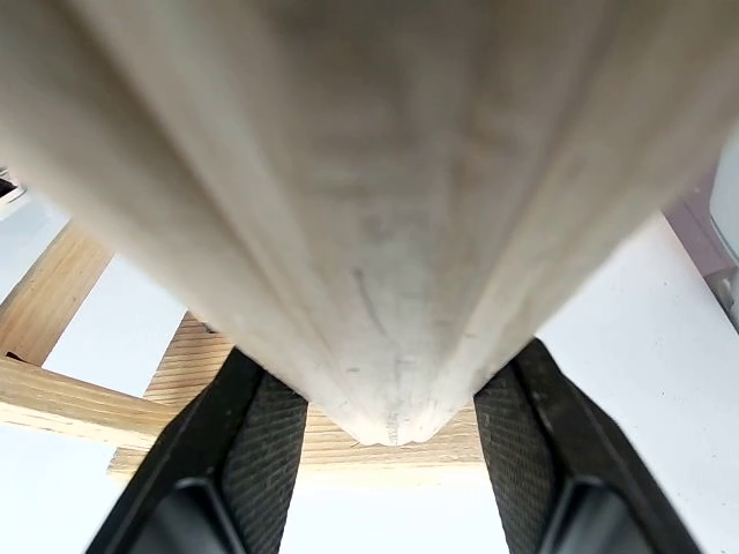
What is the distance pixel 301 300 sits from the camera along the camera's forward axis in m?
0.051

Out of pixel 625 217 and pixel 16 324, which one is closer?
pixel 625 217

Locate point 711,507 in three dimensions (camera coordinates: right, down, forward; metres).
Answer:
(0.166, 0.104, 0.171)

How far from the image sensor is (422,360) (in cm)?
6.2

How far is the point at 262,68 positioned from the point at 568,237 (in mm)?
40

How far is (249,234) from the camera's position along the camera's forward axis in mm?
42

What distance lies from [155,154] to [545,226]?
0.146ft

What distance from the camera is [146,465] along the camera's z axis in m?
0.054

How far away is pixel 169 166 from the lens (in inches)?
1.43

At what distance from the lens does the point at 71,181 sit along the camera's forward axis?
0.037 metres

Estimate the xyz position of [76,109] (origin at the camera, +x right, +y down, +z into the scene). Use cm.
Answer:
(-2.9, -1.8, 3.3)

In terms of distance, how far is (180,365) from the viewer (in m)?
0.212

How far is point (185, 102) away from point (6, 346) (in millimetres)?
161

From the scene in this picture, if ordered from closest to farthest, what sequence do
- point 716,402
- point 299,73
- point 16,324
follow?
point 299,73 < point 16,324 < point 716,402

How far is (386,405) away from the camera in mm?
75

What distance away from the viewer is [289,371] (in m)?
0.066

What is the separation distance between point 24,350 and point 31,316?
0.014 meters

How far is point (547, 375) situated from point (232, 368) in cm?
5.9

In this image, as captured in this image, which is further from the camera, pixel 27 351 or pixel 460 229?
pixel 27 351

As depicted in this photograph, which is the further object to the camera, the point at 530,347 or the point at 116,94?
the point at 530,347

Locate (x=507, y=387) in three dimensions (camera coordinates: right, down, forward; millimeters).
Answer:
(25, 17, 68)

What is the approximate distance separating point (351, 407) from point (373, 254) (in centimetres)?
4.6

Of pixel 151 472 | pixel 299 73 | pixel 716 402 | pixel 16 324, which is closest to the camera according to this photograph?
pixel 299 73
